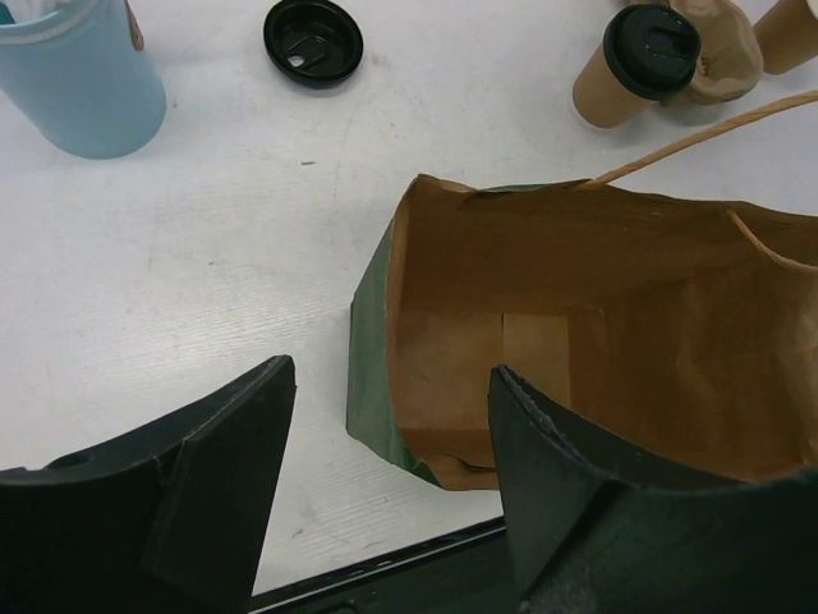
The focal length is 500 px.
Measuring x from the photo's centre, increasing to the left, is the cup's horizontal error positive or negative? negative
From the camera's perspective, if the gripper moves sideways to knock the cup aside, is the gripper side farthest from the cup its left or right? left
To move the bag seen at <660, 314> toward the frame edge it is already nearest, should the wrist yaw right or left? left
